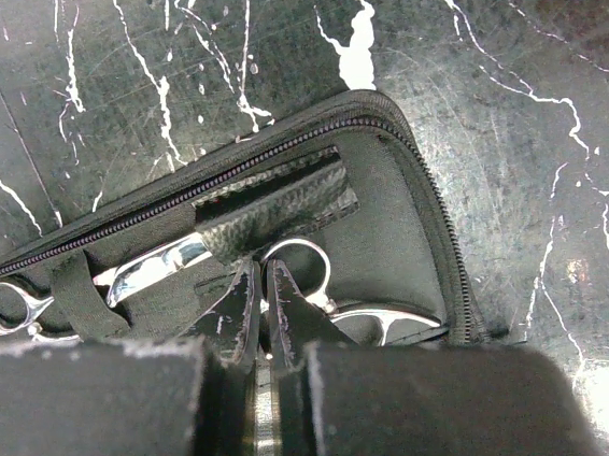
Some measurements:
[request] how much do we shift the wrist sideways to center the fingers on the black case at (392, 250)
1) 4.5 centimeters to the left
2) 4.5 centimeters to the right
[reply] 2) 4.5 centimeters to the right
